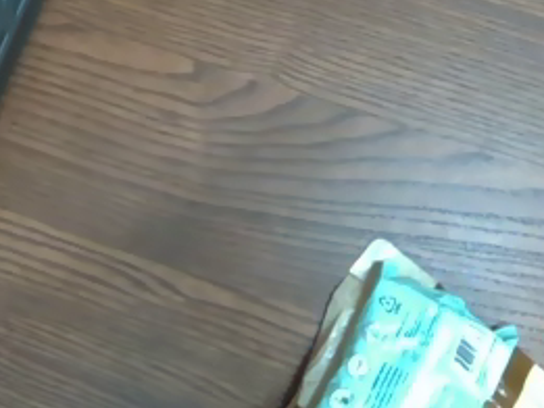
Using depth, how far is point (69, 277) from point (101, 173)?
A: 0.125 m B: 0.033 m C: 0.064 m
C: 0.064 m
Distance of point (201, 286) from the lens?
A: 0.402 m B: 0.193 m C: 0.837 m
A: 0.402 m
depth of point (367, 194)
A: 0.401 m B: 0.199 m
A: 0.401 m
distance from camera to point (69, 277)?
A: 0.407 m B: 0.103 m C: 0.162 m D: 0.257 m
A: 0.407 m
